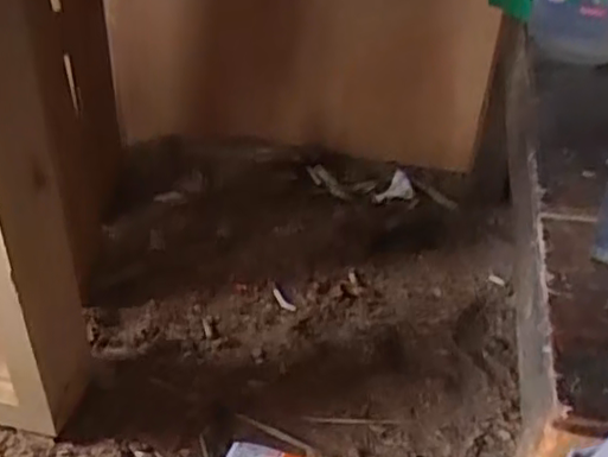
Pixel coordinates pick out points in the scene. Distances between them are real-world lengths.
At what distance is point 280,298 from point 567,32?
481 mm

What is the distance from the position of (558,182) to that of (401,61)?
0.683 metres

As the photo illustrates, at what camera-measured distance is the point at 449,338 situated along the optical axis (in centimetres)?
105.6

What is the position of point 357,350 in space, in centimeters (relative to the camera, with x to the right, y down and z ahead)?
(6.7, 15.9, 100.5)

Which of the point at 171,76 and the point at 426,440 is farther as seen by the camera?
the point at 171,76

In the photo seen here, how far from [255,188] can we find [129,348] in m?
0.387

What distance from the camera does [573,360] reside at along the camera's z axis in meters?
0.568

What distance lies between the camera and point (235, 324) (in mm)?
1049

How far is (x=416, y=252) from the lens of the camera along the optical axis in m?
1.158

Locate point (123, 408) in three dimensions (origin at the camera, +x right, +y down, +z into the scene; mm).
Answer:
(-216, 216, 899)

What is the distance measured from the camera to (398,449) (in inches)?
36.13

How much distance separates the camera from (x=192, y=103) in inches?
51.47

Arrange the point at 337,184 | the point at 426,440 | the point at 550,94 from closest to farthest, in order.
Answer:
the point at 550,94 < the point at 426,440 < the point at 337,184

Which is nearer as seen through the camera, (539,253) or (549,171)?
(539,253)

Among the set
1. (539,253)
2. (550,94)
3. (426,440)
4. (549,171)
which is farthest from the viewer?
(426,440)

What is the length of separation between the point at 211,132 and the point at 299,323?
1.600ft

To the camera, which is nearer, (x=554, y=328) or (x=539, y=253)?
(x=554, y=328)

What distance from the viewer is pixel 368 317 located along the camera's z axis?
1.079 metres

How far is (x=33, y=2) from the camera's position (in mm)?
905

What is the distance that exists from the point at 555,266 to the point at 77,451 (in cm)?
56.9

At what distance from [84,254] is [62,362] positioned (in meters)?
0.248

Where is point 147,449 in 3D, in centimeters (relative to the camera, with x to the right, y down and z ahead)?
(-18.4, 25.9, 88.4)

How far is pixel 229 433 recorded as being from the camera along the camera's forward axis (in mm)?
906
